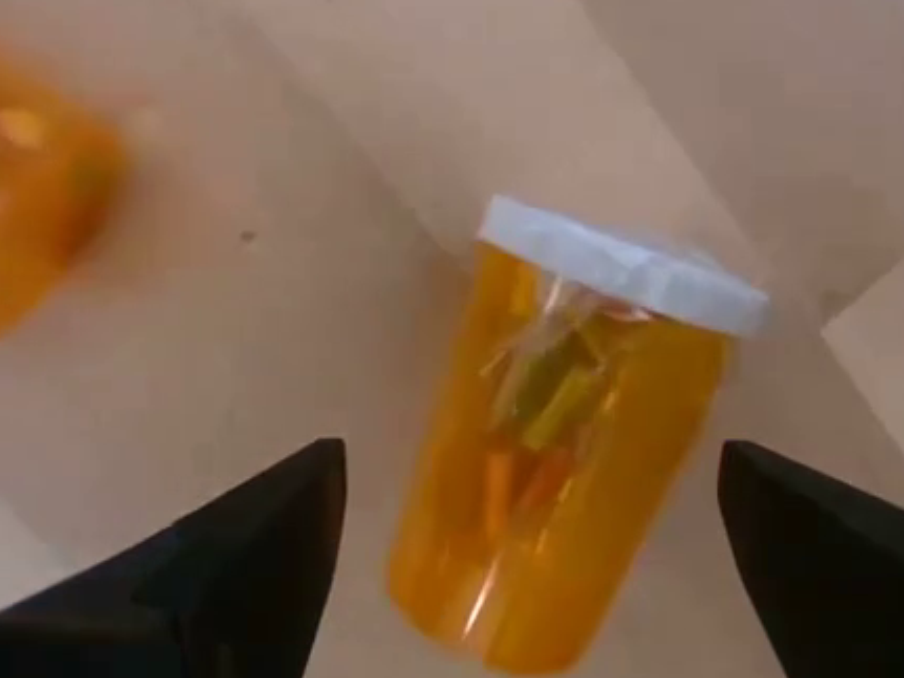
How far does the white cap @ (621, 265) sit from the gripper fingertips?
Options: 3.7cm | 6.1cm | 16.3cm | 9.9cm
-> 3.7cm
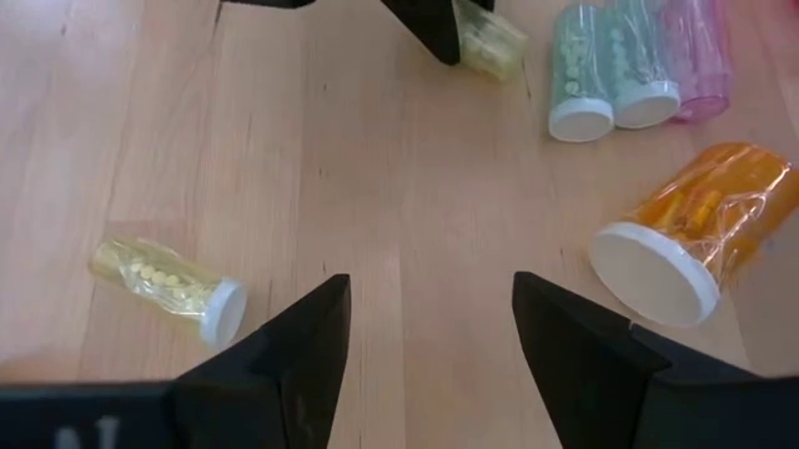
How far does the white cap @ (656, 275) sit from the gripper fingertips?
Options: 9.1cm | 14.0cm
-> 9.1cm
